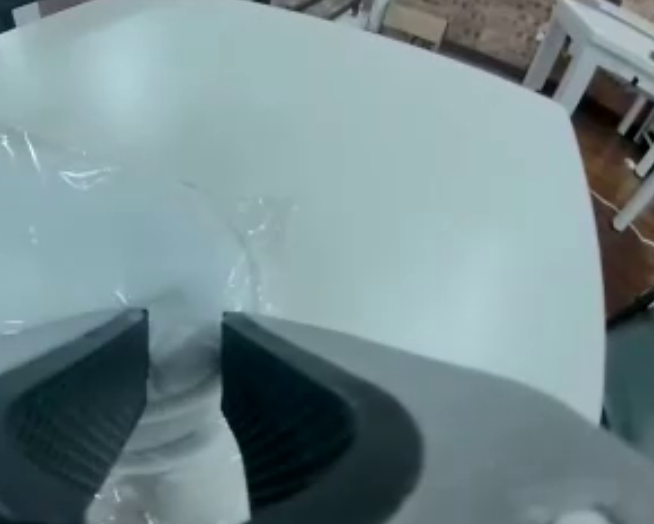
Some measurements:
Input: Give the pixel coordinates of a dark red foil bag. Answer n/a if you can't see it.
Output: n/a
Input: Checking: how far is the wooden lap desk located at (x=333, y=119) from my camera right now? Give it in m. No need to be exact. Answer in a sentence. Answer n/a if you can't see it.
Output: n/a
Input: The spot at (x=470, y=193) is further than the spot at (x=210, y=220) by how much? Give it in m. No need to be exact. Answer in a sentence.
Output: Along the optical axis, the spot at (x=470, y=193) lies beyond the spot at (x=210, y=220) by 0.06 m.
